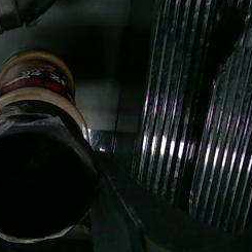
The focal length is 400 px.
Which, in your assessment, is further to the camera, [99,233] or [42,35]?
[42,35]

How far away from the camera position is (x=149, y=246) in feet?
0.23

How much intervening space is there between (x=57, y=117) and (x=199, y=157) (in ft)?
0.42

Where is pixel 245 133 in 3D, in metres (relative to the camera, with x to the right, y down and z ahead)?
(0.061, 0.004, 0.227)

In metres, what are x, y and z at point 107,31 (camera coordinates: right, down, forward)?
(-0.010, -0.048, 0.204)

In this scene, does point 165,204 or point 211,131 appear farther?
point 211,131

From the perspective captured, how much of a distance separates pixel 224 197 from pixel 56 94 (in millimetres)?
137

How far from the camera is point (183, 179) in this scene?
9.17 inches

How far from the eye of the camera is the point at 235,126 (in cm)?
22.5

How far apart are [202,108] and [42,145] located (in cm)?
12.8

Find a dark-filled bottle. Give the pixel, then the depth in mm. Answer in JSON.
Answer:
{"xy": [29, 193], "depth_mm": 112}

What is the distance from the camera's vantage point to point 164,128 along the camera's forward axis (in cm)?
22.0

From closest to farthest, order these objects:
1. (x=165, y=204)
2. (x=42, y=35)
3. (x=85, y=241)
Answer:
(x=165, y=204), (x=42, y=35), (x=85, y=241)

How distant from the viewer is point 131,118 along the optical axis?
21.6 cm

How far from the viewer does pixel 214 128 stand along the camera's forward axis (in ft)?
0.73

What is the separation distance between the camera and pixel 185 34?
0.20 meters

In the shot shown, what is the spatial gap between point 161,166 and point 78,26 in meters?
0.09

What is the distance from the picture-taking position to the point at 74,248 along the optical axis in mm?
247
